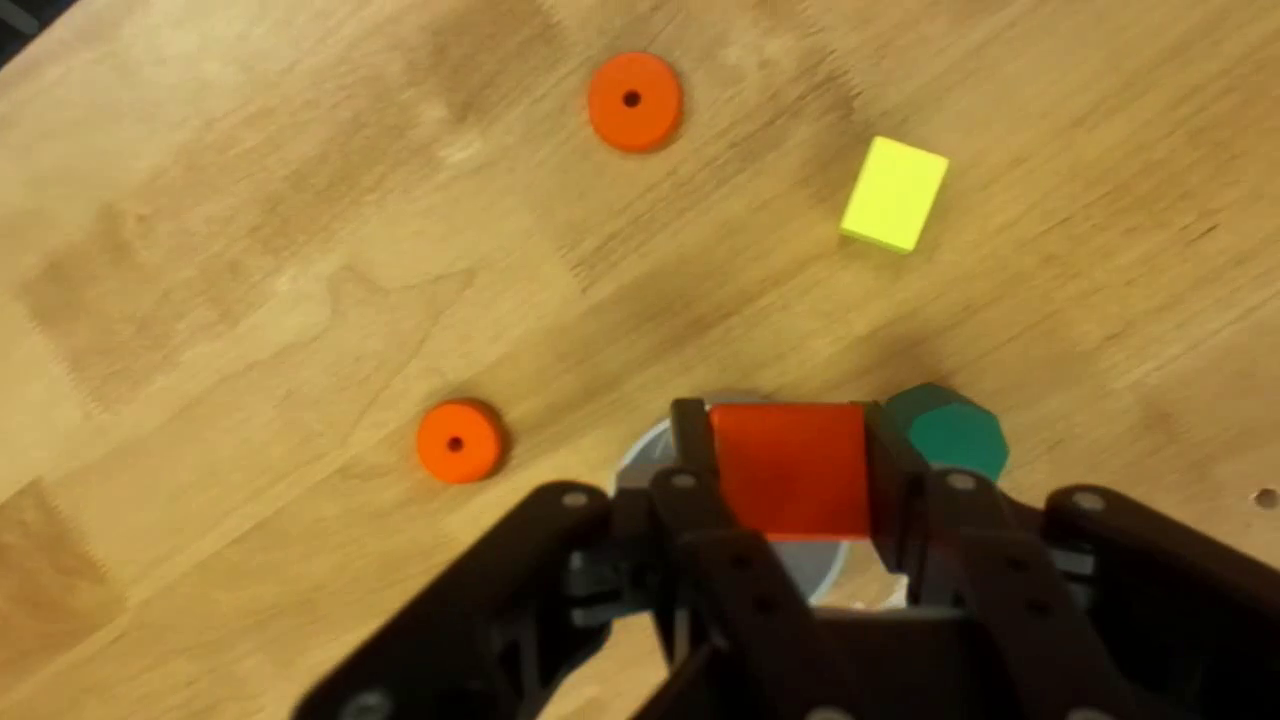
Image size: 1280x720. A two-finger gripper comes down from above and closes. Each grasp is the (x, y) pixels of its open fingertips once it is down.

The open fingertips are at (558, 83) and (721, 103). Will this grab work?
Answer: Yes

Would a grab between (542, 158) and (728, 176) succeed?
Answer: No

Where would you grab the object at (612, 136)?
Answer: [[573, 144], [701, 69]]

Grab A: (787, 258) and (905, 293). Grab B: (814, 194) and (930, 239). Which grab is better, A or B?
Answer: B

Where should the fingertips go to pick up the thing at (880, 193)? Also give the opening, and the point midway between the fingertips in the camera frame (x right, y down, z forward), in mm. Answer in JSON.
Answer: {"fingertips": [[818, 177], [941, 218]], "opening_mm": 50, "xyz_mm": [92, -65, 285]}

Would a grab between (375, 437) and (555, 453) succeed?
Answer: Yes

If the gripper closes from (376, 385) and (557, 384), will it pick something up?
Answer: No

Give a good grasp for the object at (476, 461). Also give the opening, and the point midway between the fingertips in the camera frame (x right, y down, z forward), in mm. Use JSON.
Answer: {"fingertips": [[423, 384], [509, 493]], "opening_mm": 61, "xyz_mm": [-77, 33, 321]}

